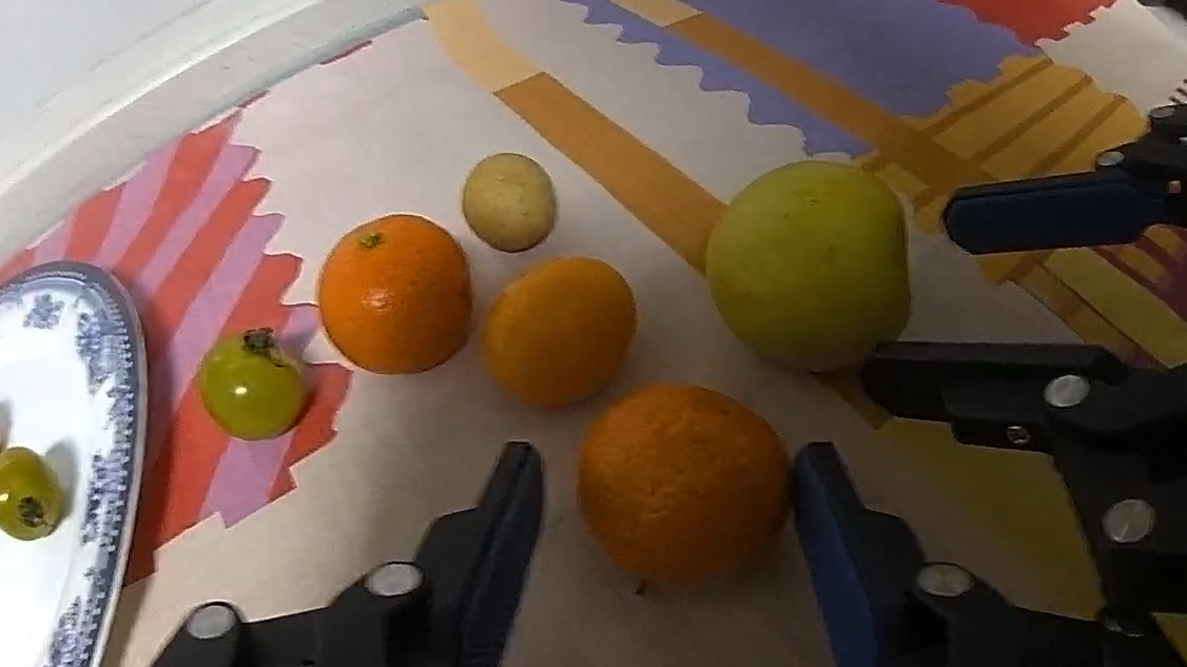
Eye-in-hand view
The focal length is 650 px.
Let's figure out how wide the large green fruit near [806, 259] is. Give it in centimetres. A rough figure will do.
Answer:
It measures about 4 centimetres.
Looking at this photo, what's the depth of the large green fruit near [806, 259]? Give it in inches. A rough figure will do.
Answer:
Somewhere near 5 inches.
